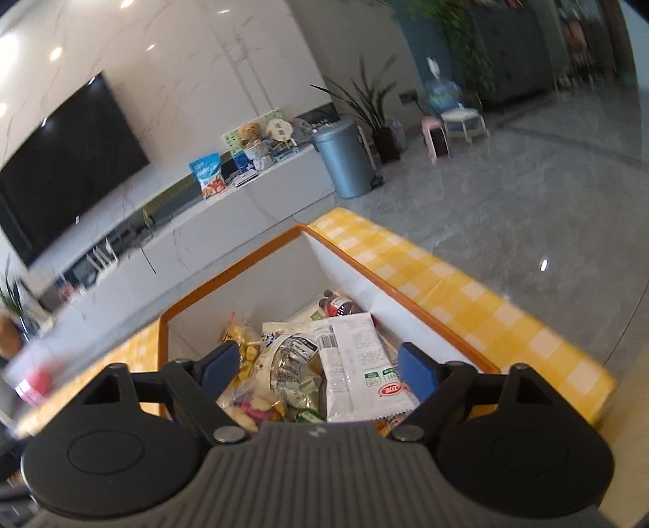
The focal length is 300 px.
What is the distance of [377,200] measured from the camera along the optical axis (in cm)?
147.1

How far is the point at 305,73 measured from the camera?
5.220ft

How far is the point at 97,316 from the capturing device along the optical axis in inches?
60.63

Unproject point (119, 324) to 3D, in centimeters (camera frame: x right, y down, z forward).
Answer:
(-127.5, 31.6, 161.3)

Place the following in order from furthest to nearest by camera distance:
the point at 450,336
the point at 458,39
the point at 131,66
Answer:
the point at 458,39
the point at 131,66
the point at 450,336

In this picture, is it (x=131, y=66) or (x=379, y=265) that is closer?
(x=379, y=265)

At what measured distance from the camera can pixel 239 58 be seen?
55.89 inches

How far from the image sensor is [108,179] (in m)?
1.377

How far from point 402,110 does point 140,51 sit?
5.902 feet

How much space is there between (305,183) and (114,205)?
1187mm

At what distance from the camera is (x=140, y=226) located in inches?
65.19

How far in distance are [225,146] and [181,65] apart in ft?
1.962

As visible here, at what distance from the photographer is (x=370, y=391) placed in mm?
226

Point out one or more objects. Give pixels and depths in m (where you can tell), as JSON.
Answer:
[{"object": "yellow checked tablecloth", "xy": [466, 301], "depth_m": 0.314}, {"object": "yellow bag", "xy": [241, 343]}, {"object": "grey bin", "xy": [344, 162], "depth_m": 1.482}, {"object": "red label", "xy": [340, 305], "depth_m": 0.345}, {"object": "white packet", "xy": [353, 357], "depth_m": 0.261}, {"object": "orange-rimmed white box", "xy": [243, 264], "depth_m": 0.348}]

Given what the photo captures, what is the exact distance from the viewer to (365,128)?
5.960 feet

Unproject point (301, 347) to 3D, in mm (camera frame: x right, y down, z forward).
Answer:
(-19, 73, 303)

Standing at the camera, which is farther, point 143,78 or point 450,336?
point 143,78

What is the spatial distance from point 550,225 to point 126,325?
2.182 meters
